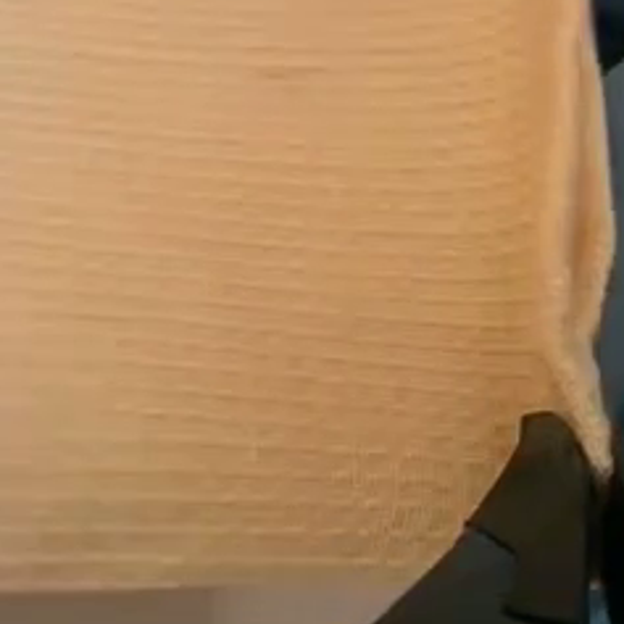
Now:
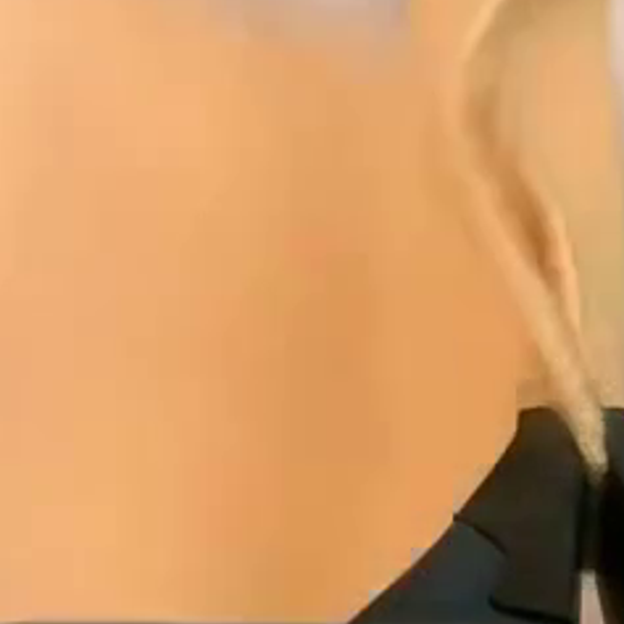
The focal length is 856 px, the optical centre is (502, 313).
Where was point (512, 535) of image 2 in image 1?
on the gripper
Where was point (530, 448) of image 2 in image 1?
on the gripper
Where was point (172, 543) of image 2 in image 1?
out of view
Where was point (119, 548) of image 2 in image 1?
out of view
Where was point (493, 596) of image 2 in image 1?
on the gripper
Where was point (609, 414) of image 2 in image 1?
on the gripper
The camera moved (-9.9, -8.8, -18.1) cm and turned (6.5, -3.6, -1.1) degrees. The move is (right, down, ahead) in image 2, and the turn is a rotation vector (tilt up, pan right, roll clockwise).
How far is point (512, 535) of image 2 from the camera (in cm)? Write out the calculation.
Match in image 1: it moves with the camera, so can't triangulate
Estimated depth ≈ 7.1 cm
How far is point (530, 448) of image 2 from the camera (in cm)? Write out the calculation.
Match in image 1: it moves with the camera, so can't triangulate
Estimated depth ≈ 9.0 cm
